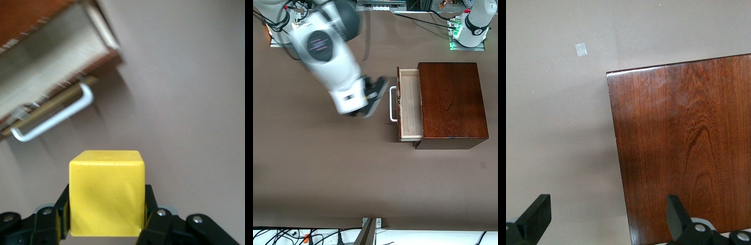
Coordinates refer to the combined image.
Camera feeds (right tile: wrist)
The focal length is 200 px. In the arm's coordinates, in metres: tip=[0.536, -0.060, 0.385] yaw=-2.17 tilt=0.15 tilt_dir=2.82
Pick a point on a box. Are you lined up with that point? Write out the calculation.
Box: pixel (685, 142)
Where the gripper would land: (611, 115)
Error right in the picture ≈ 0.132 m
Error up in the picture ≈ -0.015 m
Picture right, in the arm's axes = (cos(yaw), sin(yaw)) = (cos(-2.17), sin(-2.17)) = (-0.564, -0.826)
Picture up, in the arm's axes = (-sin(yaw), cos(yaw)) = (0.826, -0.564)
Move = error right * picture right + error up * picture up = 0.132 * (-0.564, -0.826) + (-0.015) * (0.826, -0.564) = (-0.087, -0.101) m
Target = tip + move = (0.536, -0.060) + (-0.087, -0.101) = (0.449, -0.161) m
Distance to move = sqrt((-0.087)^2 + (-0.101)^2) = 0.133 m
Lined up (within 0.02 m)? 0.133 >= 0.02, so no
